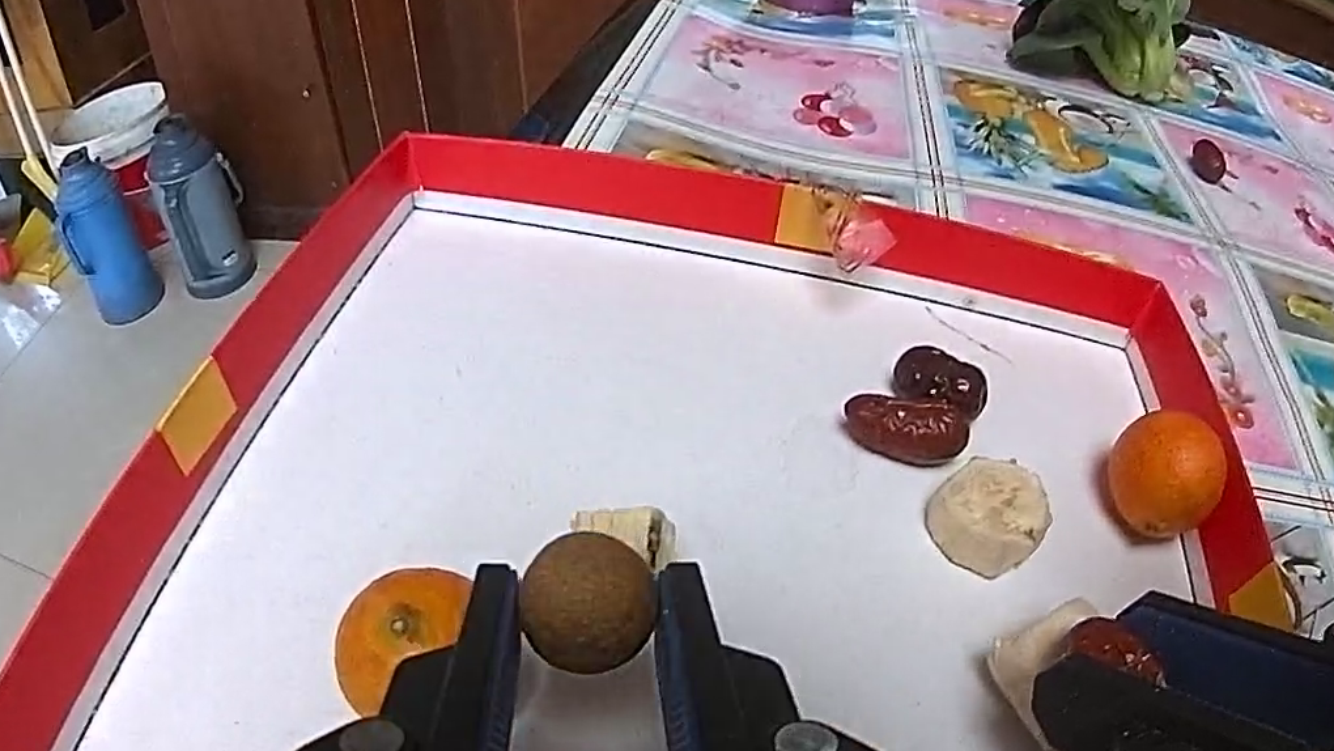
Moving the round brown fruit at x=586, y=598 over to the orange fruit at x=1167, y=467 requires a horizontal shift in the frame to the right.
Pushing the orange fruit at x=1167, y=467 to the round brown fruit at x=586, y=598 moves it, in depth from the camera, closer
